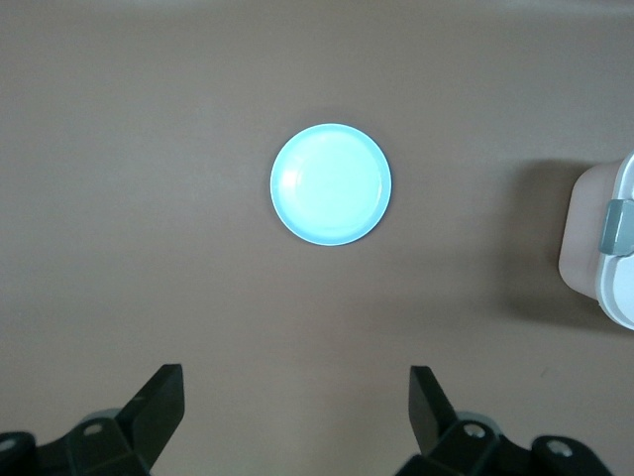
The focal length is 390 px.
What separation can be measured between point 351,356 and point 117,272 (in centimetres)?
41.3

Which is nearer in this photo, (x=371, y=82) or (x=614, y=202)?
(x=614, y=202)

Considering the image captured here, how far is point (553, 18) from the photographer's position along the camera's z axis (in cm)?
57.2

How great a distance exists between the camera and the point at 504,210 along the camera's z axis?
1.967 ft

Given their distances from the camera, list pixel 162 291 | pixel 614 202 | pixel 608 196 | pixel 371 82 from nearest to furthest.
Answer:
pixel 614 202 < pixel 608 196 < pixel 371 82 < pixel 162 291

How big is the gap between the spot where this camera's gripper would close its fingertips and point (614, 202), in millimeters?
464

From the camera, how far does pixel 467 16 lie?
0.577m

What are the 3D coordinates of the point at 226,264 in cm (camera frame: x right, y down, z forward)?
(-15.3, 3.6, 62.7)

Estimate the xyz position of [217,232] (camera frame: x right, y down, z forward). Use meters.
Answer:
(-0.167, -0.016, 0.623)

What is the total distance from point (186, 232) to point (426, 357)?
44.1 centimetres

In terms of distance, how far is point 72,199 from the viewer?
0.629 metres

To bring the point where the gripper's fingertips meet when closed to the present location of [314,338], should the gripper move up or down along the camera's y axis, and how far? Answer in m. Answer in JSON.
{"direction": "down", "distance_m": 0.096}

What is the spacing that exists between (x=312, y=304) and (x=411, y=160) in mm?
279

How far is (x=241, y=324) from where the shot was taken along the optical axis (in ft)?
2.081

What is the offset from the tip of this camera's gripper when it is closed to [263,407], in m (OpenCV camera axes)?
(-0.086, 0.215, 0.480)

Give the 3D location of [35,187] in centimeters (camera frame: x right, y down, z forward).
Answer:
(-47.2, -9.0, 63.0)

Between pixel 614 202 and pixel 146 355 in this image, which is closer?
pixel 614 202

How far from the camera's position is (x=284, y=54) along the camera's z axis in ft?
1.949

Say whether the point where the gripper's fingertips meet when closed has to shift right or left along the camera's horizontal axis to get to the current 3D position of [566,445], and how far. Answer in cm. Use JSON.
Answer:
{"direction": "right", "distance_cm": 7.2}

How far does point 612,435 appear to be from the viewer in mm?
621

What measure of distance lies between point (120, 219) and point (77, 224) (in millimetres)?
74

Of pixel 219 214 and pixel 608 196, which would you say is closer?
pixel 608 196

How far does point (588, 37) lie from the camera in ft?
1.877

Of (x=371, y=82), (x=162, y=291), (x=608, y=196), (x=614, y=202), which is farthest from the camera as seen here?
(x=162, y=291)

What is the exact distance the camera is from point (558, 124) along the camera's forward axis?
0.585 meters

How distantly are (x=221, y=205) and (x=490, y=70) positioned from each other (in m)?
0.468

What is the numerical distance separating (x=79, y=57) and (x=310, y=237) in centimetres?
46.9
